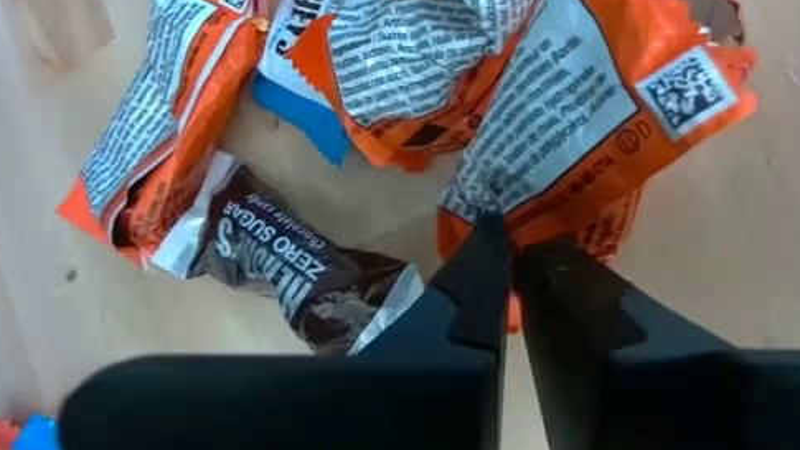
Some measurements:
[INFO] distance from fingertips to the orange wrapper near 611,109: 0.040 m
